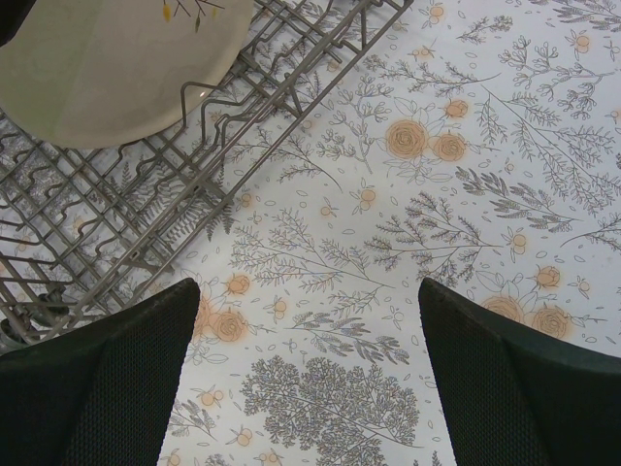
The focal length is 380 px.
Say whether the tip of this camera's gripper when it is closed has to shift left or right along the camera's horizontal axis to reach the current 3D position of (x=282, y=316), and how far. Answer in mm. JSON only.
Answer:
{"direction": "left", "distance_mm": 24}

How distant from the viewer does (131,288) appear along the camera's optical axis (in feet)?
1.20

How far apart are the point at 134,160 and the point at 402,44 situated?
0.29 m

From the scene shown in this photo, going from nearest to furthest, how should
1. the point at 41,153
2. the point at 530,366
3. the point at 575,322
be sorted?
the point at 530,366 < the point at 575,322 < the point at 41,153

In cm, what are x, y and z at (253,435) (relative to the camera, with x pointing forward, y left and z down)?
(33.4, 5.0, 17.4)

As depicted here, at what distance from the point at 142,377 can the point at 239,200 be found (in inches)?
11.10

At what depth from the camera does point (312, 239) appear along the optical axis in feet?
1.17

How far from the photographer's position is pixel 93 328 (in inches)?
3.72

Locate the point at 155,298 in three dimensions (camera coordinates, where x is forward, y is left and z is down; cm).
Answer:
(11.9, 4.9, 1.9)

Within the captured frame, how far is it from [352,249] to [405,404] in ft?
0.46

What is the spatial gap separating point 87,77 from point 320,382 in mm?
322

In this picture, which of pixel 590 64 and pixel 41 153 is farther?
pixel 41 153

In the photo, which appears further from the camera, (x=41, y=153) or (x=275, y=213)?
(x=41, y=153)

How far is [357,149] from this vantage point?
0.36m

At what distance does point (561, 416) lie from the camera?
0.06 metres

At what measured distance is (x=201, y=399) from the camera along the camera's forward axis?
0.34 meters

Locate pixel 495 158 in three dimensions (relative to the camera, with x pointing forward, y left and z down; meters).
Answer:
(0.348, -0.169, -0.072)

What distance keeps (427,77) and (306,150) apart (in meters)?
0.14

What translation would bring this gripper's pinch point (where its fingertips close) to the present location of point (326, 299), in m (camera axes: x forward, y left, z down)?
(0.196, -0.016, 0.037)

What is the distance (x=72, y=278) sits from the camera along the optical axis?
0.37 m

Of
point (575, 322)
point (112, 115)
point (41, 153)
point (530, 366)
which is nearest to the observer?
point (530, 366)

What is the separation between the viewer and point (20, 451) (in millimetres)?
63

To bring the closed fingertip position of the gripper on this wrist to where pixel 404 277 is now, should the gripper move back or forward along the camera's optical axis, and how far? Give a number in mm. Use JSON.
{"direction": "forward", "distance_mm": 191}

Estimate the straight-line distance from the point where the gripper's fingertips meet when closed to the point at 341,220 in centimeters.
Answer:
21.1

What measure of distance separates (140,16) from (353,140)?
0.680 feet

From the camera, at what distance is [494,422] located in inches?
3.42
